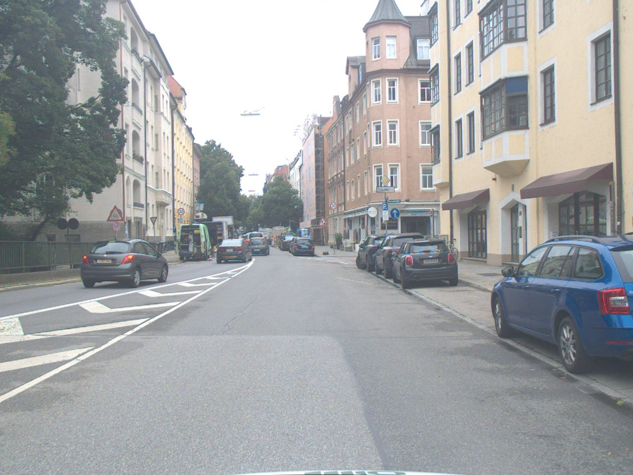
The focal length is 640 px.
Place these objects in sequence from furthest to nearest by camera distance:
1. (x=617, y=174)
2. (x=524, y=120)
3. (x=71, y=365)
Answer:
1. (x=524, y=120)
2. (x=617, y=174)
3. (x=71, y=365)

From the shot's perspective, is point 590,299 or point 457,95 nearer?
point 590,299

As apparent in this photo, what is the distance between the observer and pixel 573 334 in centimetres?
722

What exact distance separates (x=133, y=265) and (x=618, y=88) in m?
15.0

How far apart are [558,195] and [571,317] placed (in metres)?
15.7

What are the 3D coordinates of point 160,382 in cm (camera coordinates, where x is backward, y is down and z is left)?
(-691, 149, 168)

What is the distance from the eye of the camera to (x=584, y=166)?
2004 centimetres

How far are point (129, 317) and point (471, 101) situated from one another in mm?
22595

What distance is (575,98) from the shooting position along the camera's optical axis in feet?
67.4

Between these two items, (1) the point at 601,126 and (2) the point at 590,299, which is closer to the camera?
(2) the point at 590,299

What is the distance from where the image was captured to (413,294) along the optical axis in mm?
18029

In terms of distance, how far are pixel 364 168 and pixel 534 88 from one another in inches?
1359

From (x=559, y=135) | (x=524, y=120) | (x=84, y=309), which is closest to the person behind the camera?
(x=84, y=309)

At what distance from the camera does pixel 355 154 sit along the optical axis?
62869mm

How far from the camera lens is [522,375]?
717cm

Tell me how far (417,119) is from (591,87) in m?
32.8

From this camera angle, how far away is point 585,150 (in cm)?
2003

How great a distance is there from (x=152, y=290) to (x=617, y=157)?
46.2 feet

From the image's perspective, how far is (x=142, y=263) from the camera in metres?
20.2

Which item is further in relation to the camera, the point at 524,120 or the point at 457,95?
the point at 457,95

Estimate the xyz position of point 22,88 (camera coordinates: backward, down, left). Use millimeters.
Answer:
(-27320, -6051, 12526)

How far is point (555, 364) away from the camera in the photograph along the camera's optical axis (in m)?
7.89

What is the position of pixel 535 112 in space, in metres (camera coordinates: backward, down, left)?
(-23.38, -4.37, -8.06)
